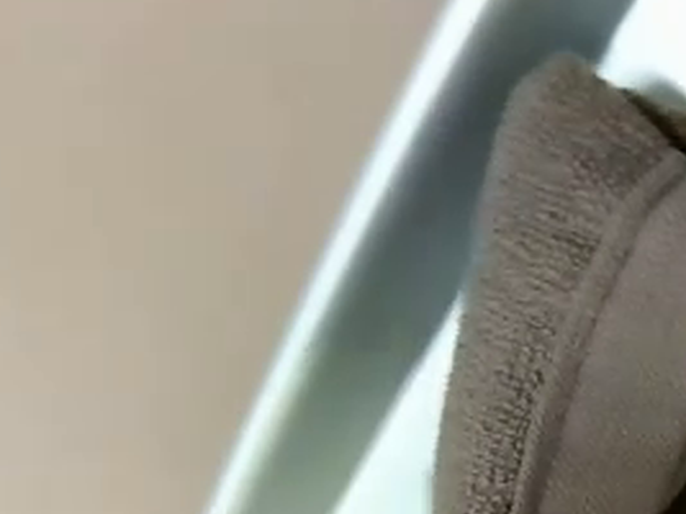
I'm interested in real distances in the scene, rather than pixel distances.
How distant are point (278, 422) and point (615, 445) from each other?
76 mm

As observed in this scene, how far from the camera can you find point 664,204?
113mm

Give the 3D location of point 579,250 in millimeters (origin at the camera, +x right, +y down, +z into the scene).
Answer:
(29, -1, 115)

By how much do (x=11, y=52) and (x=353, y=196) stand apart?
0.392ft

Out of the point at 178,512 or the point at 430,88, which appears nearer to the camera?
the point at 430,88

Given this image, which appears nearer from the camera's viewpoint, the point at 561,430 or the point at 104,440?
the point at 561,430

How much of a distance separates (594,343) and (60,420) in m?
0.188

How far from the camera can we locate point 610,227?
0.373ft

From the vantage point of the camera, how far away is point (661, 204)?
0.113 meters

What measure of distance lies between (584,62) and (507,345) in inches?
2.20

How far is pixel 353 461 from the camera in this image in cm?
18.6

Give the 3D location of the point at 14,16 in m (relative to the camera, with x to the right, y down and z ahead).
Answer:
(-0.091, -0.067, 0.243)

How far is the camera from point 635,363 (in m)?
0.109

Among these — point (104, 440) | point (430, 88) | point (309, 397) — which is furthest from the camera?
point (104, 440)

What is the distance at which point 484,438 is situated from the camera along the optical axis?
0.116 m

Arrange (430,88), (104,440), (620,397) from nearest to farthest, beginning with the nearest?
(620,397) → (430,88) → (104,440)

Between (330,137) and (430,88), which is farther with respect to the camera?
(330,137)

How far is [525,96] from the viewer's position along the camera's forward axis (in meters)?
0.132

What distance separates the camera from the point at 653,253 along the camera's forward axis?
0.363ft

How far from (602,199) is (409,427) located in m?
0.078

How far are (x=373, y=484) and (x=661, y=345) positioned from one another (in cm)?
9.3

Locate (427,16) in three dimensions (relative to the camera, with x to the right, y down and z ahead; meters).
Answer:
(0.015, -0.045, 0.171)

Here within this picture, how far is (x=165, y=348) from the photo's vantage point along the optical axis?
22.6 cm
